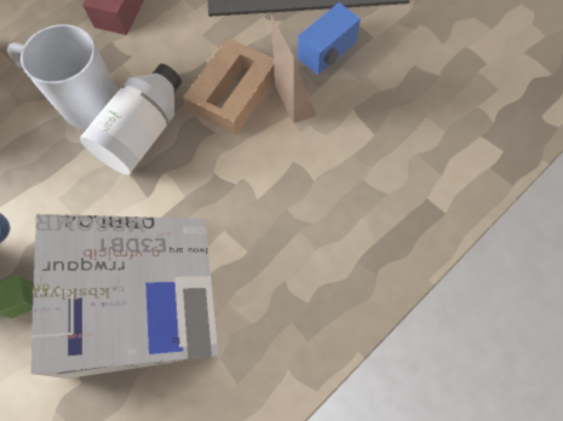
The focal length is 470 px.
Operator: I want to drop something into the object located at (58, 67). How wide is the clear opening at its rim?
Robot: 7 cm.
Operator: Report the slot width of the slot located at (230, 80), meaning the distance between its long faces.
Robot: 2 cm.
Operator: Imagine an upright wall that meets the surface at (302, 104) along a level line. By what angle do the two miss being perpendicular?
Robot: 90°.
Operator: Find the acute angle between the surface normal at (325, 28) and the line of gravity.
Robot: 0°.
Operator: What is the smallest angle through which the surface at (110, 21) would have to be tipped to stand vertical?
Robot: 0°.
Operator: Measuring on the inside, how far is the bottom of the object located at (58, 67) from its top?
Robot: 7 cm.
